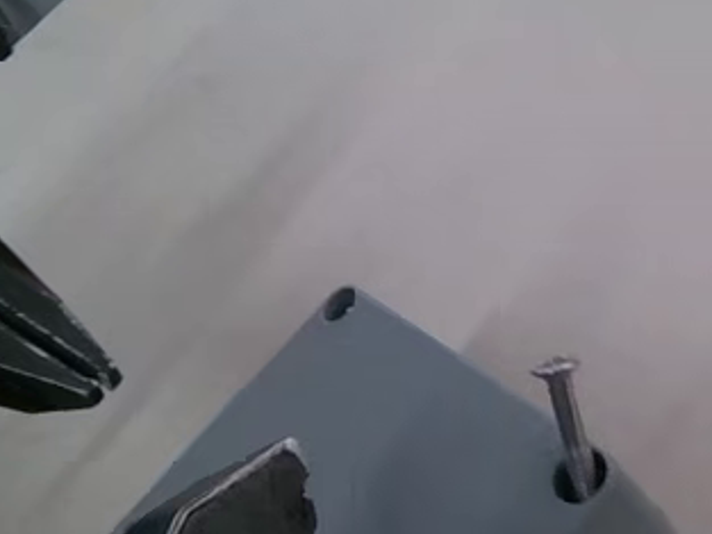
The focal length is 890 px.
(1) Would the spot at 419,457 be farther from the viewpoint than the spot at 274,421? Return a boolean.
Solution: false
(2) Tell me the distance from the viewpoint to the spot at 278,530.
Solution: 0.098 m
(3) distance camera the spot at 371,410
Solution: 0.142 m
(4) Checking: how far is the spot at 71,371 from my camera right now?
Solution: 0.171 m
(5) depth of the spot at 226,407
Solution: 0.163 m
